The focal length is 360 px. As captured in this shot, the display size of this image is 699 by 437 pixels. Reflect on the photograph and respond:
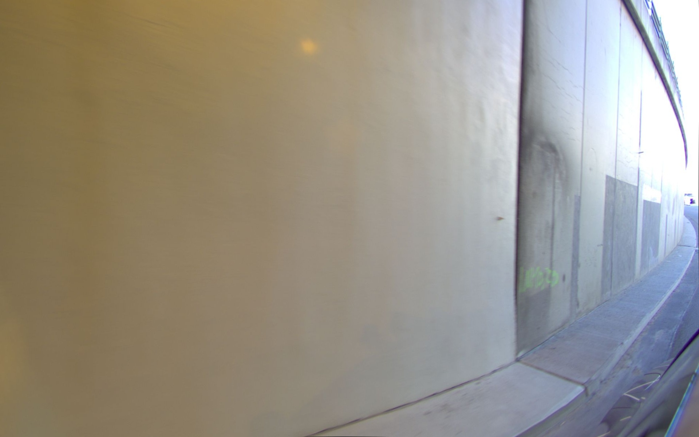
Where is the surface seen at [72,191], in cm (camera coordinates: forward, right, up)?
(175, -132, 11)

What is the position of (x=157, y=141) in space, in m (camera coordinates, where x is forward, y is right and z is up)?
(1.87, -0.97, 0.36)

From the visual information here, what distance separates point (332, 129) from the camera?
233 centimetres

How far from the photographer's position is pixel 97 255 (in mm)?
1782

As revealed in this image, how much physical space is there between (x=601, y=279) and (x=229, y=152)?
5.99 meters

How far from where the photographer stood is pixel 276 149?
7.02ft

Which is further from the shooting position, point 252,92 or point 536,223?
point 536,223

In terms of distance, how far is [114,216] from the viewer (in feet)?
5.92

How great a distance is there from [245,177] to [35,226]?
99 centimetres

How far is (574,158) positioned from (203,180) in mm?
4482

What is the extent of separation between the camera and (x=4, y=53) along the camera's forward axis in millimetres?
1633

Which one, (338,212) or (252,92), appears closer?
(252,92)

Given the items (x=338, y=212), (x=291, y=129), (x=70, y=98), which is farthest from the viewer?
(x=338, y=212)

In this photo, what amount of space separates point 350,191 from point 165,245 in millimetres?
1136

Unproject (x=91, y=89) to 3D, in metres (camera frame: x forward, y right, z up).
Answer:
(1.75, -1.23, 0.58)

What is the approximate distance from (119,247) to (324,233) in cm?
112

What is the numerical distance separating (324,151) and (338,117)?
243mm

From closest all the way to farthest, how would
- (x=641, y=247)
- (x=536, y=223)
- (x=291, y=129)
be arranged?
(x=291, y=129) < (x=536, y=223) < (x=641, y=247)

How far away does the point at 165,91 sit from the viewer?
6.18ft

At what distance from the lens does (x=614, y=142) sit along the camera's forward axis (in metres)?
5.97

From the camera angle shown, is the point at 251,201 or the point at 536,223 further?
the point at 536,223

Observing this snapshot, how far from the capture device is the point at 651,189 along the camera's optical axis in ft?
27.6

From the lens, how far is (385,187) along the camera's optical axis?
255cm
